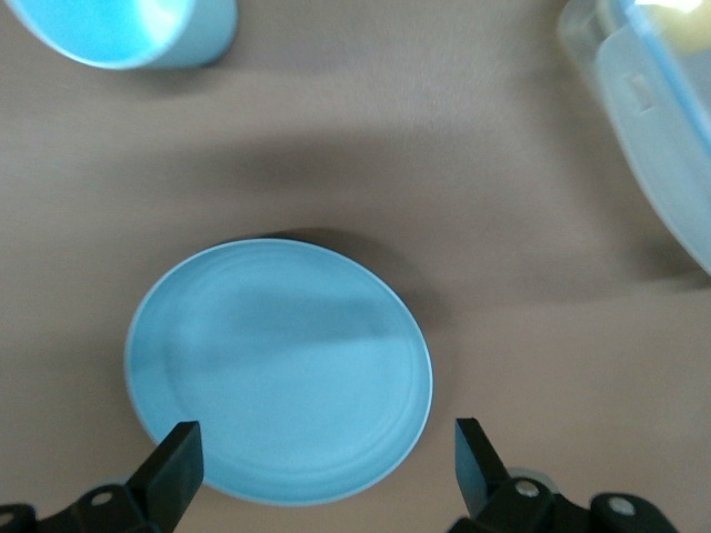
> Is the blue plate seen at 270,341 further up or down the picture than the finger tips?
up
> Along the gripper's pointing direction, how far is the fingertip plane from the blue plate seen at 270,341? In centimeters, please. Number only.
13.1
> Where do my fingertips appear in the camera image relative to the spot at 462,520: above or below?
above
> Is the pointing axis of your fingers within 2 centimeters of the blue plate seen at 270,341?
no
